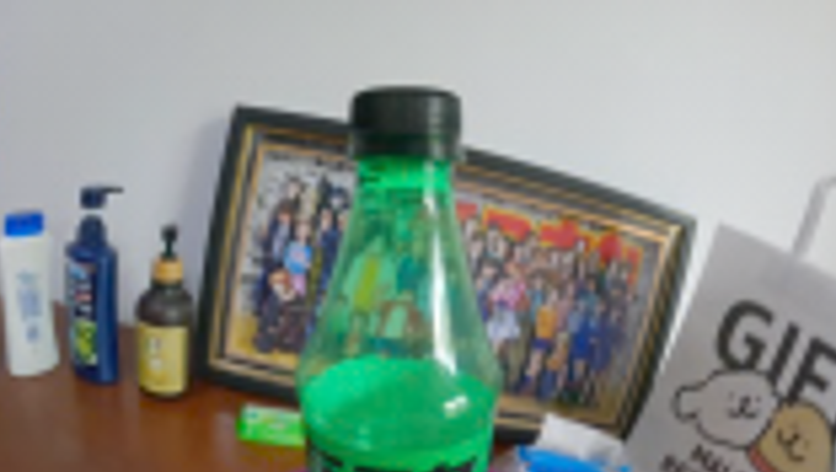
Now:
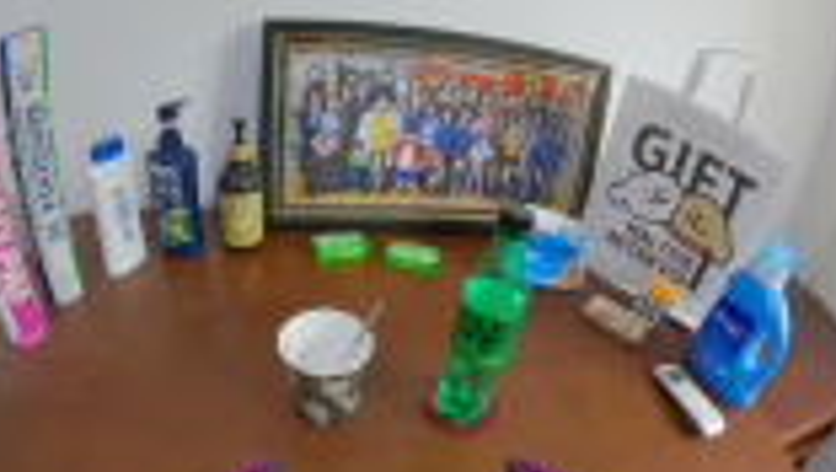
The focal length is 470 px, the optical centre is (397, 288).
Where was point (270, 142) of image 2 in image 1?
[219, 267]
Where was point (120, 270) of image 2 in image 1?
[23, 370]
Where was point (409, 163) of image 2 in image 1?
[399, 333]
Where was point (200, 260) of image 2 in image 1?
[113, 392]
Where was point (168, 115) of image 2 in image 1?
[93, 201]
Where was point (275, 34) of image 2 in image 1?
[248, 128]
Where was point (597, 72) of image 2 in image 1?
[676, 228]
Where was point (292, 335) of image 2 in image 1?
out of view
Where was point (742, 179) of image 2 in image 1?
out of view
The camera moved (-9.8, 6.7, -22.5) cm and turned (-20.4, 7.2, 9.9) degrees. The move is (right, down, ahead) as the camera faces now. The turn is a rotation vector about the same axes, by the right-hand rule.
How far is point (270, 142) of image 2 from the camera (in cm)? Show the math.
Match in image 1: (219, 267)
Lens distortion: too large to triangulate
Depth ≈ 70.3 cm
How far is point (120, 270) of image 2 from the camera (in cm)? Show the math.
Match in image 1: (23, 370)
Lens distortion: too large to triangulate
Depth ≈ 63.3 cm
